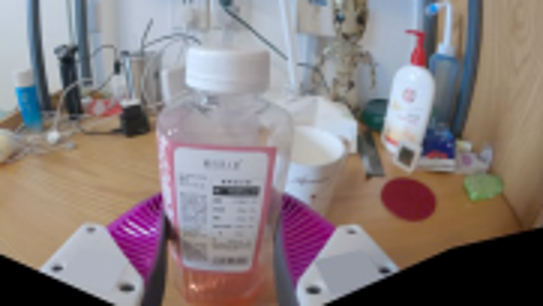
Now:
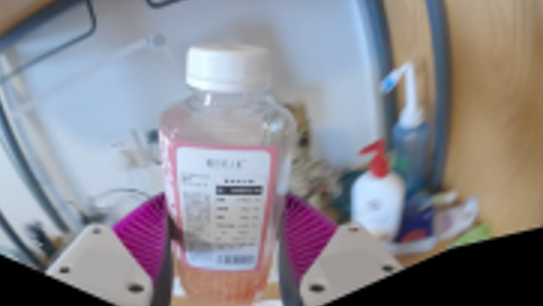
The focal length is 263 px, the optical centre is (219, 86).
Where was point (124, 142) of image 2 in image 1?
[195, 1]
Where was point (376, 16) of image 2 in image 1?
out of view
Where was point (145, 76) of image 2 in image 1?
out of view
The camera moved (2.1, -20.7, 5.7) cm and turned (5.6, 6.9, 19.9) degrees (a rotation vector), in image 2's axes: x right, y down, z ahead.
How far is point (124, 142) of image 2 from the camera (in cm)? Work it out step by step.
In image 1: (195, 1)
Lens distortion: too large to triangulate
Estimated depth: about 50.2 cm
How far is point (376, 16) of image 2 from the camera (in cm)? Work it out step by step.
In image 1: out of view, so can't triangulate
Estimated depth: about 40.6 cm
